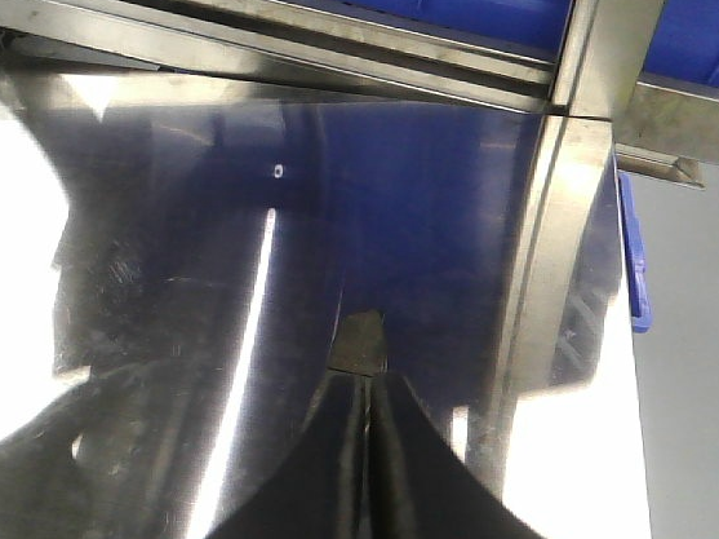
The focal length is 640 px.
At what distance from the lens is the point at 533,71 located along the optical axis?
0.599 metres

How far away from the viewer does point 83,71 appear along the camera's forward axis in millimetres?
614

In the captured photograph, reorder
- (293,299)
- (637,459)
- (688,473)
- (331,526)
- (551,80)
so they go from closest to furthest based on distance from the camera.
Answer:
(331,526) → (637,459) → (293,299) → (551,80) → (688,473)

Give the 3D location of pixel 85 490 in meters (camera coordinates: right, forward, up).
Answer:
(-0.142, 0.340, -0.115)

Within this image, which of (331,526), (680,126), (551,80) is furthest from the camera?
(680,126)

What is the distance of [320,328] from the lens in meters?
0.413

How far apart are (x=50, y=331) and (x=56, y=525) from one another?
12.7 cm

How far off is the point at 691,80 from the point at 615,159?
16.6 cm

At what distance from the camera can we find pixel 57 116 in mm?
566

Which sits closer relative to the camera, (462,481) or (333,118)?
(462,481)

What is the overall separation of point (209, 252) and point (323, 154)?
0.457ft

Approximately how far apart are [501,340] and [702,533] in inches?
37.06

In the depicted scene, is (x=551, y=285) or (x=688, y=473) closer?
(x=551, y=285)

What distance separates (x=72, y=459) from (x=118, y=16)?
429 millimetres

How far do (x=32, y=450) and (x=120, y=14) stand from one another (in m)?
0.423

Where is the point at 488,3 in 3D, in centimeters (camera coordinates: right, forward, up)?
(12.2, 60.6, 25.2)

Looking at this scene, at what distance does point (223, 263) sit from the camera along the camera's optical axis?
1.477 feet

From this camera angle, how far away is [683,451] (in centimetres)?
117.8

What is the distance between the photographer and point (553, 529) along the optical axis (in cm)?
33.2

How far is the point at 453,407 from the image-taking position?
37.6 cm

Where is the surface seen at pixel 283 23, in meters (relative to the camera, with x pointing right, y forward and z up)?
(-0.072, 0.610, 0.233)

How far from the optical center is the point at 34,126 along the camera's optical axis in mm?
557

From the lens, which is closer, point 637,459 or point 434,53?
point 637,459
